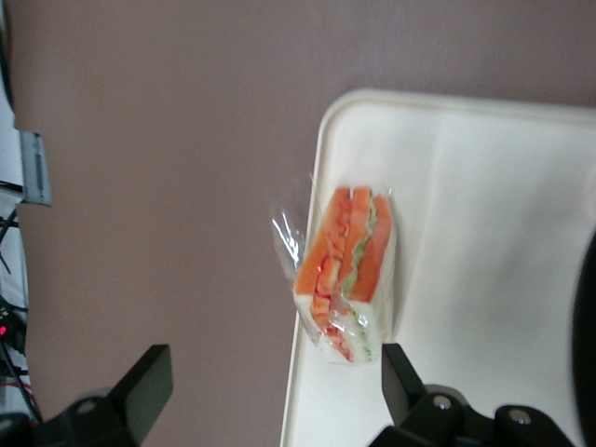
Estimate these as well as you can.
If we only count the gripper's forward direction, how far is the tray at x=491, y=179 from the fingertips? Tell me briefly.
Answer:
About 0.104 meters, forward only.
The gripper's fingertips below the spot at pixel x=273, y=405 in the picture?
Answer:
No.
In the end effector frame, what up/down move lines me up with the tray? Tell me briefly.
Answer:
Offset is 0.072 meters up.
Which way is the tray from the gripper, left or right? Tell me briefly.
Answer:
The answer is right.
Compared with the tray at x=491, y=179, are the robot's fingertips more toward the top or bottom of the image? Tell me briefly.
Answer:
The robot's fingertips are closer to the bottom edge than the tray at x=491, y=179.
